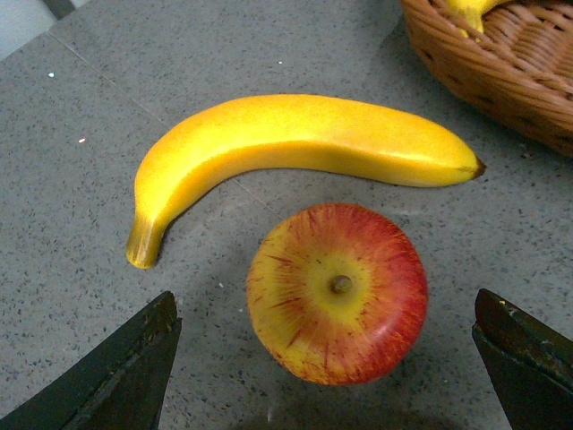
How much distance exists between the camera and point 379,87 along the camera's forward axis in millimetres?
235

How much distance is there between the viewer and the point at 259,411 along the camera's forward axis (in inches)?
6.56

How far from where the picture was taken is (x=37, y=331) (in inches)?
7.55

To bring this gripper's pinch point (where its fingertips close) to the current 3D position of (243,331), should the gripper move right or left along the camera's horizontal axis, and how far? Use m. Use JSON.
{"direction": "left", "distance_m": 0.032}

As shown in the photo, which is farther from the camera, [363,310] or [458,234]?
[458,234]

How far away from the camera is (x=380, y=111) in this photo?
182mm

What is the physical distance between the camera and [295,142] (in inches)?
7.27

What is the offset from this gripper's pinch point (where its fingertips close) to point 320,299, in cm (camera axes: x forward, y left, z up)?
(1.9, -0.1, -0.8)

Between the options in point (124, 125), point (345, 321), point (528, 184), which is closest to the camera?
point (345, 321)

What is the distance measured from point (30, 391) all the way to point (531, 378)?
216mm

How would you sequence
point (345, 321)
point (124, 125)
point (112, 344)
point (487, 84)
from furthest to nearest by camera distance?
point (124, 125) > point (487, 84) > point (345, 321) > point (112, 344)

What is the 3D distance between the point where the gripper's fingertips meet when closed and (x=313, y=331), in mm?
24

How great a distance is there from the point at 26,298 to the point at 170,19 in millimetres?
230

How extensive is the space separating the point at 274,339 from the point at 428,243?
110 mm

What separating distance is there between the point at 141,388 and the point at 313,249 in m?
0.070

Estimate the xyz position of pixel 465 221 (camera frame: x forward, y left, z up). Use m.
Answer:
(0.193, -0.097, -0.001)

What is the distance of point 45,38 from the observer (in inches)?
11.52

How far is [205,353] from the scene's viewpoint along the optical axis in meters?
0.179

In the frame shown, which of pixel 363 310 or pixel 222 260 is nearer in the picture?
pixel 363 310

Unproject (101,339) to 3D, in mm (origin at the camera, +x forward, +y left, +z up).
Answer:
(187, 97, -63)

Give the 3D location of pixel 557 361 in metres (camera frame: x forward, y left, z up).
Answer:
(0.071, -0.054, -0.028)

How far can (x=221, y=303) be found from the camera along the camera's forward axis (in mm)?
189

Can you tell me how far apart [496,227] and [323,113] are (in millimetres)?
111

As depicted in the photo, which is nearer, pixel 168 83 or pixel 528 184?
pixel 528 184

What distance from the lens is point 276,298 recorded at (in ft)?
0.399

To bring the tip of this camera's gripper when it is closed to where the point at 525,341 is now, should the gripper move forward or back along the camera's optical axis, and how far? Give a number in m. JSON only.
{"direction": "back", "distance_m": 0.023}

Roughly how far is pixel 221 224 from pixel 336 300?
105mm
